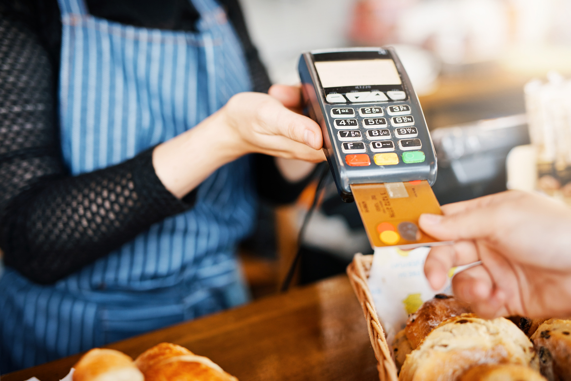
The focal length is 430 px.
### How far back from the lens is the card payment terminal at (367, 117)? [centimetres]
35.3 centimetres.

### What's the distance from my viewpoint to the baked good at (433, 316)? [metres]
0.328 metres.

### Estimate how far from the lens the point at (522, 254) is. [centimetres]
28.8 centimetres.

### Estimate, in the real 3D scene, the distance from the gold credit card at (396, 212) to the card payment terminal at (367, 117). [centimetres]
9.5 centimetres.

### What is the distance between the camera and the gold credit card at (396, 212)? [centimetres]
29.6 centimetres.

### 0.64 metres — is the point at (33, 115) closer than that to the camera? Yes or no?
Yes.

